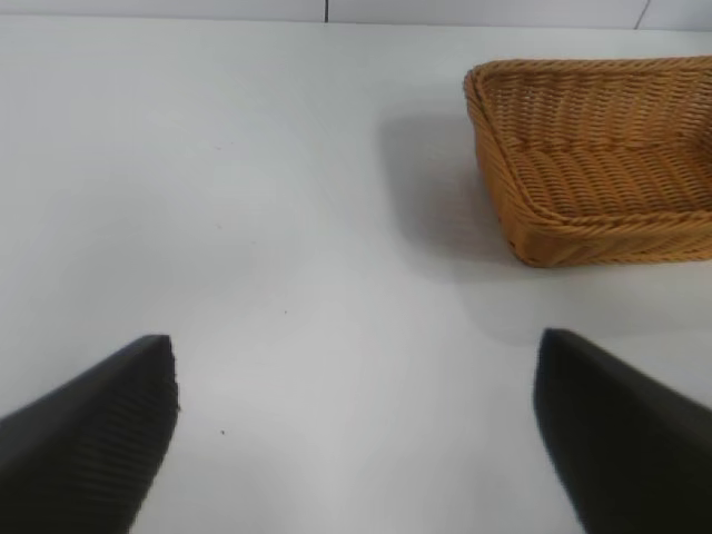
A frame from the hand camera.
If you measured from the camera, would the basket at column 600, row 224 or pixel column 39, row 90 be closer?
the basket at column 600, row 224

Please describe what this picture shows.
An empty brown wicker basket sits at the upper right of a plain white surface, with two dark, blurry gripper fingers at the bottom corners.

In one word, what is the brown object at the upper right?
Basket

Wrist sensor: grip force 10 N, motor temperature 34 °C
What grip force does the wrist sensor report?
10 N

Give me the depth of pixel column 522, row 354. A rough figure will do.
16 in

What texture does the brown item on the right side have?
A woven, wicker-like texture

